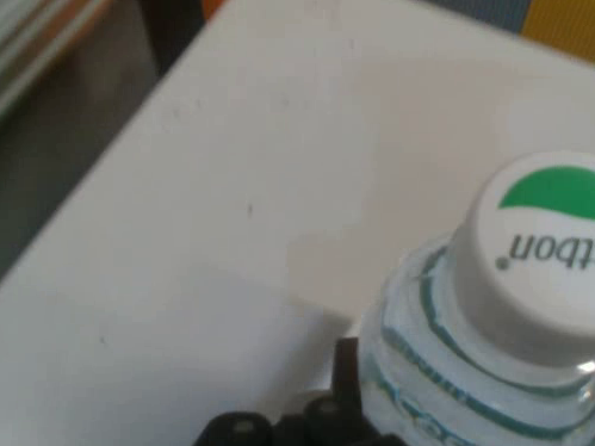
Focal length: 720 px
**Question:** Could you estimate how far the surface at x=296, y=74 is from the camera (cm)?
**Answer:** 45.9

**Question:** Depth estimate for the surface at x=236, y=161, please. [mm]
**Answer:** 424

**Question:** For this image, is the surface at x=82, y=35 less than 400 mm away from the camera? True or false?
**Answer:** false

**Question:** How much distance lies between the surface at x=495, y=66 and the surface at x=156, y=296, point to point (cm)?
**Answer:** 25.7

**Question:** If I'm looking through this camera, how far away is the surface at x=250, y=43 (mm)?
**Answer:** 471

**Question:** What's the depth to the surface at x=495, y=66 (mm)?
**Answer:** 462

